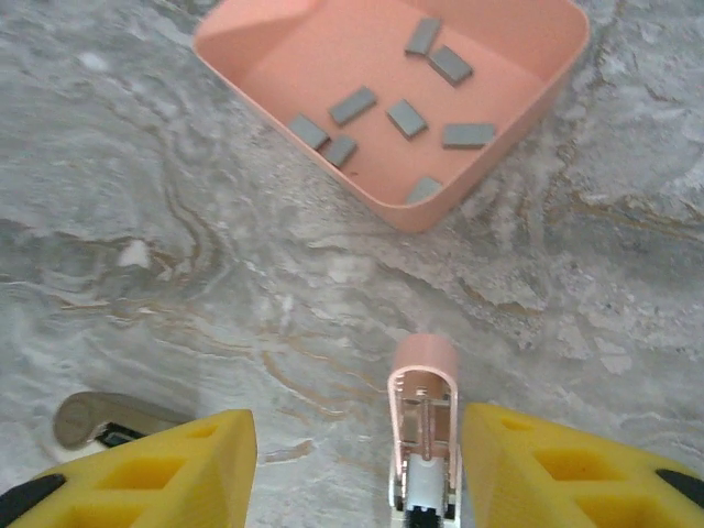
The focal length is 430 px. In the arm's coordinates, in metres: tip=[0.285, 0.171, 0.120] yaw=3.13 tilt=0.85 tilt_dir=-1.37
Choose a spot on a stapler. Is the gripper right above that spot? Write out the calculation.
Stapler: pixel (426, 457)
Where the gripper would land: (402, 431)
Gap right in the image ≈ 0.006 m
Gap up in the image ≈ -0.010 m
Image right, in the arm's axes = (cos(yaw), sin(yaw)) = (cos(3.13), sin(3.13)) = (-1.000, 0.012)
Image up, in the arm's axes = (-sin(yaw), cos(yaw)) = (-0.012, -1.000)
Move = gap right × image right + gap up × image up = 0.006 × (-1.000, 0.012) + (-0.010) × (-0.012, -1.000) = (-0.006, 0.010) m
New position = tip + move = (0.285, 0.171) + (-0.006, 0.010) = (0.279, 0.181) m
Distance to move = √((-0.006)² + 0.010²) = 0.012 m
Lined up (within 0.02 m)? 0.012 < 0.02, so yes
